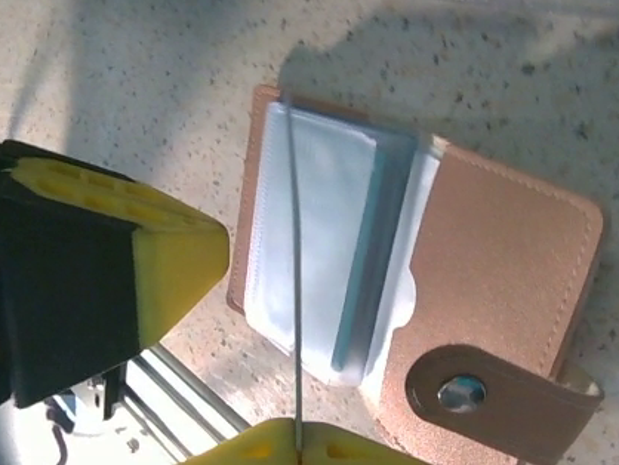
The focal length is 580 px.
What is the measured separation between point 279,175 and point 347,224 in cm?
4.0

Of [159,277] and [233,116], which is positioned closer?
[159,277]

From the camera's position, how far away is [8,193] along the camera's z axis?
0.131 meters

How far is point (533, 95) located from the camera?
0.168 meters

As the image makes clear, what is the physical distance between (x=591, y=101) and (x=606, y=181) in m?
0.022

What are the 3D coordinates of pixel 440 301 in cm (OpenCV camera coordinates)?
(3.9, 2.0, 17.3)

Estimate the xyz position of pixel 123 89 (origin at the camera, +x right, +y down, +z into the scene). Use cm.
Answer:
(-10.6, -8.1, 32.6)

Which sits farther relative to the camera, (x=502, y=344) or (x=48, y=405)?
(x=48, y=405)

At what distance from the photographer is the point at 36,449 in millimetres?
523

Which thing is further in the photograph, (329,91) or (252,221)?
(252,221)

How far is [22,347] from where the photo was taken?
0.140 meters

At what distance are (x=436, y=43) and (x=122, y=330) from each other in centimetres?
13.0

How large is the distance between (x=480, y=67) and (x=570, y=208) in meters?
0.058

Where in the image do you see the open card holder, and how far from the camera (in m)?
(410, 290), 0.185 m

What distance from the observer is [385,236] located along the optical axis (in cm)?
19.7

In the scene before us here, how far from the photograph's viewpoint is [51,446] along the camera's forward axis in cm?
49.3

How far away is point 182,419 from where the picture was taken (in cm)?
33.0

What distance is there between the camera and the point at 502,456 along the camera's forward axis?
185 millimetres
